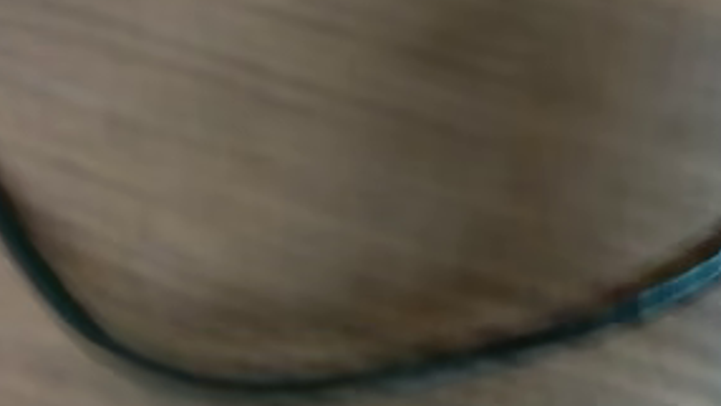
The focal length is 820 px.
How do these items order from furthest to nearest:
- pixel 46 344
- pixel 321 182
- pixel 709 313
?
pixel 46 344, pixel 321 182, pixel 709 313

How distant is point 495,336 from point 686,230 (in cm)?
3.5

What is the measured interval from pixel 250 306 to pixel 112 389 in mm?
33

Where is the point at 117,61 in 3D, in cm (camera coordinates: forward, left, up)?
(16.1, 4.2, 2.5)

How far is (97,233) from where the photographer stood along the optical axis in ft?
0.530

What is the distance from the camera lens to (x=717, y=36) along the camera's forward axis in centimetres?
11.8

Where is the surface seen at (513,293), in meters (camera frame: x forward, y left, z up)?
(0.129, -0.024, -0.014)

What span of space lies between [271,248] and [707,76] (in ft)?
0.254

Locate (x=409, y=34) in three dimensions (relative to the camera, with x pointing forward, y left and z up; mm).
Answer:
(138, -9, 27)

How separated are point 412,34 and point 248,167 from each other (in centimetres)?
3.7

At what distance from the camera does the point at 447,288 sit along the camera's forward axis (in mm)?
134

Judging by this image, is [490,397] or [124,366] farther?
[124,366]

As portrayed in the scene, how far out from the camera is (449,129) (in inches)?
5.31

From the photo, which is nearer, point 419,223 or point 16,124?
point 419,223

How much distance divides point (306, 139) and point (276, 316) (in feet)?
0.101

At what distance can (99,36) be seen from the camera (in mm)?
163

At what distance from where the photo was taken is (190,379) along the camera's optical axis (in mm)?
153

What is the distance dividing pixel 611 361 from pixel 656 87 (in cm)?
4.3

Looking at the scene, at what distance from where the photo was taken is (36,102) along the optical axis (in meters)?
0.168

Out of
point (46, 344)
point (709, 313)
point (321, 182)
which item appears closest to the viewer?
point (709, 313)

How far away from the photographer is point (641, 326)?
121 mm

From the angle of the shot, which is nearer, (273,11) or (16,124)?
(273,11)

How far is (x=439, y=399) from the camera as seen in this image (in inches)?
5.26
